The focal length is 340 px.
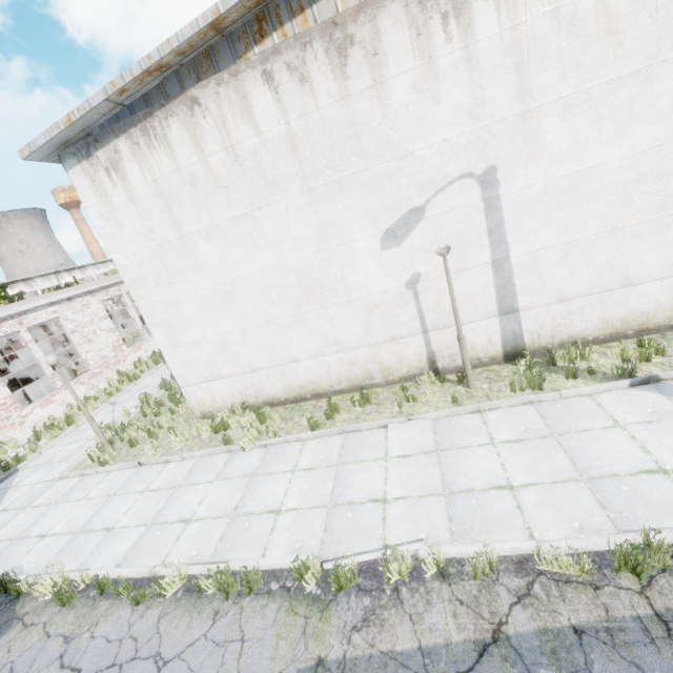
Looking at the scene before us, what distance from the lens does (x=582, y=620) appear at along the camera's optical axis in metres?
3.53

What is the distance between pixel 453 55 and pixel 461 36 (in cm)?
29

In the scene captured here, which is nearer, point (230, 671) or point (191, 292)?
point (230, 671)

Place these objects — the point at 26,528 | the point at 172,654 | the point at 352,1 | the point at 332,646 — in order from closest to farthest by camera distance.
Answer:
1. the point at 332,646
2. the point at 172,654
3. the point at 352,1
4. the point at 26,528

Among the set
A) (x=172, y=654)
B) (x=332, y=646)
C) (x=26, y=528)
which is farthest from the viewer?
(x=26, y=528)

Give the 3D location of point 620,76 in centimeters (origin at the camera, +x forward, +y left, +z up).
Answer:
(607, -513, 470)

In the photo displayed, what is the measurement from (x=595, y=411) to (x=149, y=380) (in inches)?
701

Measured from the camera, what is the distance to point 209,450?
28.5ft

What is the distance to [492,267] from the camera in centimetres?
764

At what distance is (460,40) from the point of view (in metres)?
6.23

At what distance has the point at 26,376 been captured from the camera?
80.5 feet

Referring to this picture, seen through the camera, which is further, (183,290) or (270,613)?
(183,290)

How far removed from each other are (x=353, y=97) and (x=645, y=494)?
825 centimetres

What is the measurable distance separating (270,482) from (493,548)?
14.4 ft

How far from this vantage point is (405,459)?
6.46 meters

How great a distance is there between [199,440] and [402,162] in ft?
29.2

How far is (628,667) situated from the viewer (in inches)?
123

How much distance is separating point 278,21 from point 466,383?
338 inches

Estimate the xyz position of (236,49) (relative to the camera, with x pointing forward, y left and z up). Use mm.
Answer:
(6824, 2037, 5811)

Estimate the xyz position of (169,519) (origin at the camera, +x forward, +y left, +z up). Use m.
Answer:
(6.93, 3.43, -3.78)

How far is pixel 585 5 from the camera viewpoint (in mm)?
5801

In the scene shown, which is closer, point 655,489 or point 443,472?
point 655,489

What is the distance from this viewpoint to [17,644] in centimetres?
536
